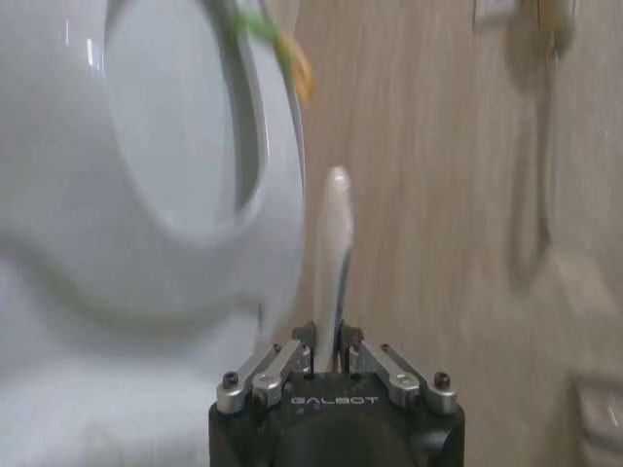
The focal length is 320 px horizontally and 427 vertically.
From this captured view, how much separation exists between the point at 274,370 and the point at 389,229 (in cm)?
64.0

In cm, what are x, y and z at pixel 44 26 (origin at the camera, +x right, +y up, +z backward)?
(-19.4, 11.3, -22.9)

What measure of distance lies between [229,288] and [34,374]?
197mm

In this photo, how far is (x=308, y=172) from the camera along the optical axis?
0.926 metres

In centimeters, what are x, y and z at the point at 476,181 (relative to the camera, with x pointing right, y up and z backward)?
(33.8, 8.6, -65.9)

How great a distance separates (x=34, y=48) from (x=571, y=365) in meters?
0.729

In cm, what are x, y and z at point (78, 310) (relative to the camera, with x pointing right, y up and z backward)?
(-21.4, -5.1, -28.7)

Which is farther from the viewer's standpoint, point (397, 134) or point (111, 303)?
point (397, 134)

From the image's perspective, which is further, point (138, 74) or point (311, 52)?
point (311, 52)

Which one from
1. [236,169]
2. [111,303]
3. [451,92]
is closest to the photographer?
[111,303]

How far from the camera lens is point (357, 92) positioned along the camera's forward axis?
883 mm

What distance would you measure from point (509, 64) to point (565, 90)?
0.114 meters

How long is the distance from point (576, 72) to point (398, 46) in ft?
1.290

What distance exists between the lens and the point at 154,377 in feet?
1.128

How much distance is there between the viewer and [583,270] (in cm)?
53.2

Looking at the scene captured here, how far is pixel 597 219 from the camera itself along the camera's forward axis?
537 mm

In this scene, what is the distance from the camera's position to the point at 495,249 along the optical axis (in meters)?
0.612

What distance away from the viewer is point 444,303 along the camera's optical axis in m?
0.643

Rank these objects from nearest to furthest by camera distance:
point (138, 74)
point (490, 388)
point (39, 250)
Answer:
point (39, 250)
point (138, 74)
point (490, 388)

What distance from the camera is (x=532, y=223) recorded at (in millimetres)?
586

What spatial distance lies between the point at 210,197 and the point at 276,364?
0.323m

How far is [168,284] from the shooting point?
341 millimetres

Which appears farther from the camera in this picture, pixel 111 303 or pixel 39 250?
pixel 111 303
